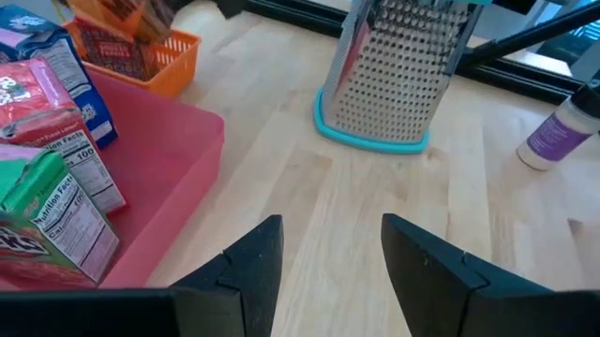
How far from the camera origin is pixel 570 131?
1.151ft

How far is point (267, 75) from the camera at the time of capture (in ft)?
1.464

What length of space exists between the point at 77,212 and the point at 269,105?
26.1cm

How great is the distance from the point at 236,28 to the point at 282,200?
0.356 meters

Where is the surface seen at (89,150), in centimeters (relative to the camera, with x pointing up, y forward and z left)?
(1.5, 21.4, 15.2)

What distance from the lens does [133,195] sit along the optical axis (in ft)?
0.962

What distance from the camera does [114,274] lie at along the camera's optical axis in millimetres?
186

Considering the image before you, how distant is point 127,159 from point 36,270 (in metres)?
0.138

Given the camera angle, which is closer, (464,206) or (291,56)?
(464,206)

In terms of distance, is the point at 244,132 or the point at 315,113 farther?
the point at 315,113

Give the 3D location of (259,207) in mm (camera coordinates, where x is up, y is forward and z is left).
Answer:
(-36, 306, 44)

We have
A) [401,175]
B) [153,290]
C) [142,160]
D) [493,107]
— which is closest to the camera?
[153,290]

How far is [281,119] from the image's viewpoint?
391mm

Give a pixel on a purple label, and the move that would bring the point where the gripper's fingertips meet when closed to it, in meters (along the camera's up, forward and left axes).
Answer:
(553, 140), offset (0.057, 0.257, -0.296)

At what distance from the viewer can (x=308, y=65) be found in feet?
1.571

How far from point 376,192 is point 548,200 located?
22.0 centimetres

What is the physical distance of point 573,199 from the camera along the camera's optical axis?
37.3cm

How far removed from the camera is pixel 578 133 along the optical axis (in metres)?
0.348
